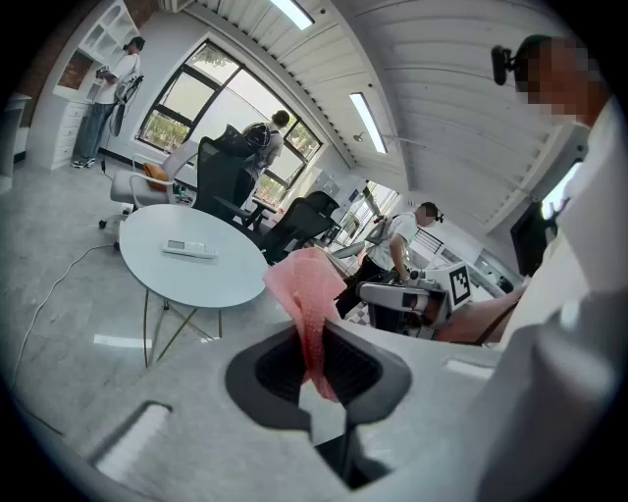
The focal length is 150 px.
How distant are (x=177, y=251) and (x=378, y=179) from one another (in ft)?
14.356

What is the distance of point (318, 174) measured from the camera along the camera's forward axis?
3.228 meters

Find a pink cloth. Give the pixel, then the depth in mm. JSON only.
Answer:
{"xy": [310, 293], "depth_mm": 96}

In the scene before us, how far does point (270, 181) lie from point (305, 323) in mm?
3946

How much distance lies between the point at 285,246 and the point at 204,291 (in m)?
1.137

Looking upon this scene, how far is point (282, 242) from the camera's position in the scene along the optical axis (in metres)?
1.384

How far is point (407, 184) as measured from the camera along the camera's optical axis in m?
2.802

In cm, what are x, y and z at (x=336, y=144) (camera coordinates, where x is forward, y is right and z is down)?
(330.2, 55.2, -262.5)

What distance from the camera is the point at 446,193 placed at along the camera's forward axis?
2222 millimetres

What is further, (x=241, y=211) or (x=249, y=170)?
(x=249, y=170)

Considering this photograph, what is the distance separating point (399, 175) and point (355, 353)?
12.810 feet

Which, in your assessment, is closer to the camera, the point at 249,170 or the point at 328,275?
the point at 328,275

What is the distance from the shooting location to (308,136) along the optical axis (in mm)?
3203

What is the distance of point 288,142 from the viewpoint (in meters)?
3.041

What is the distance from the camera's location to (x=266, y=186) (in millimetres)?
3495

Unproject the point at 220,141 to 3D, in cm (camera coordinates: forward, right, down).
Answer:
(80.2, -65.8, -74.4)

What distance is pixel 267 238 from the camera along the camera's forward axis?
1326mm
